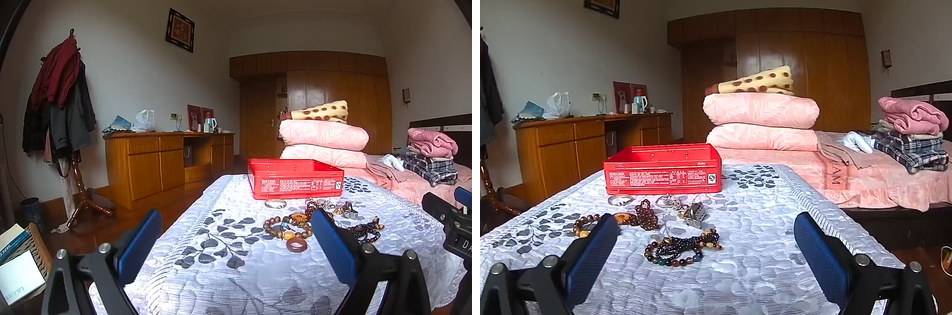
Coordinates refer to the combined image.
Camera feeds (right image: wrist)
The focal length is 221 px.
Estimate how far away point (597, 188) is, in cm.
45.1
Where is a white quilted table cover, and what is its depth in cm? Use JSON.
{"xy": [705, 301], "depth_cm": 15.7}
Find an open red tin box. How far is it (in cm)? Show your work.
Pixel: (664, 168)
Edge pixels: (604, 172), (721, 167)
Apparent size = √((721 − 604)² + (172 − 167)²) = 117 px
Physical size ≈ 23.9 cm
Depth = focal length × physical size / apparent size = 221 × 23.9 / 117 = 45.1 cm
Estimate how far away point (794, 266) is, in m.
0.197
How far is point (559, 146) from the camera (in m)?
1.488
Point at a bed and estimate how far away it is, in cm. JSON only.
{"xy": [884, 172], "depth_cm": 76.6}
